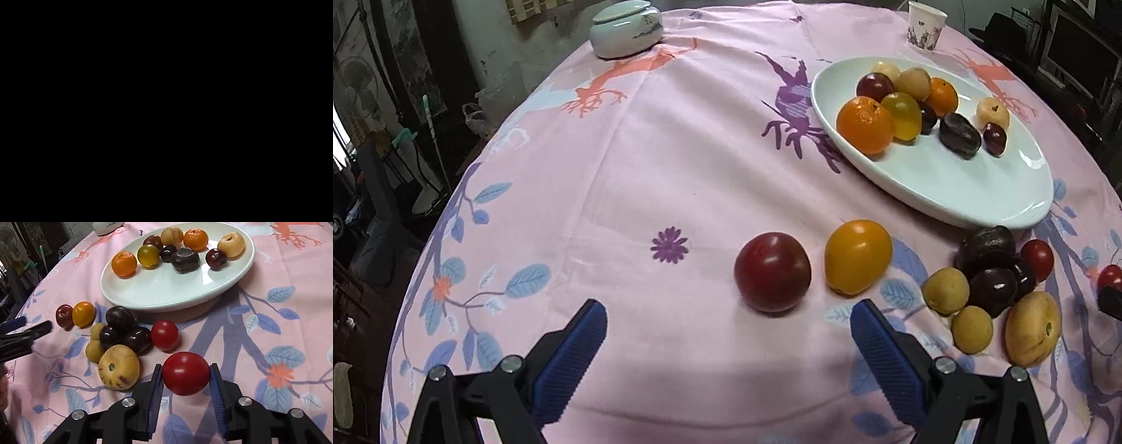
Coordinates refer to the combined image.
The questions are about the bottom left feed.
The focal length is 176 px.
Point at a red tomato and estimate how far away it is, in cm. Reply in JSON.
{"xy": [186, 377], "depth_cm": 10.5}
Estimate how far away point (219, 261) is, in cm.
23.9
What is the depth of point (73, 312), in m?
0.235
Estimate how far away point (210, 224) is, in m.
0.311
